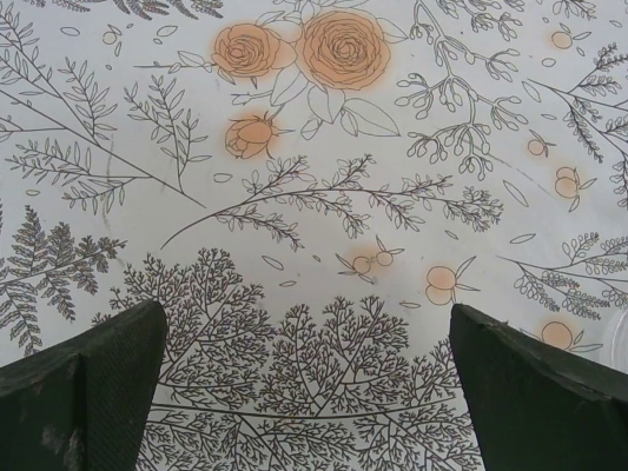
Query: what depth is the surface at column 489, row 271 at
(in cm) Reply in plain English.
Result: Relative to the camera, the surface at column 489, row 271 sits at a depth of 17.7 cm.
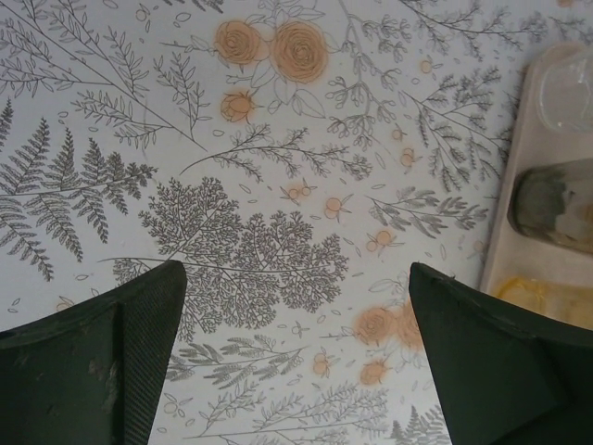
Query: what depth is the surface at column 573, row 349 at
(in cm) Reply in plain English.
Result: Relative to the camera, the surface at column 573, row 349 sits at a depth of 6.1 cm.
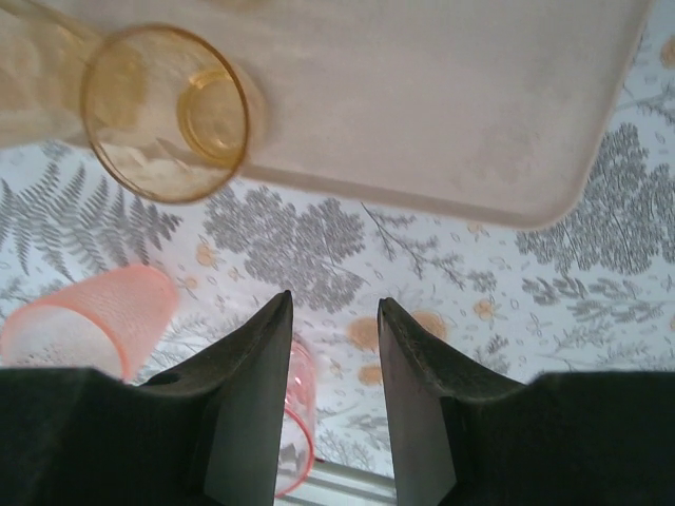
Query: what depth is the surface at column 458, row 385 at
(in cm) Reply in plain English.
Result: Relative to the camera, the surface at column 458, row 385 sits at a depth of 7.1 cm.
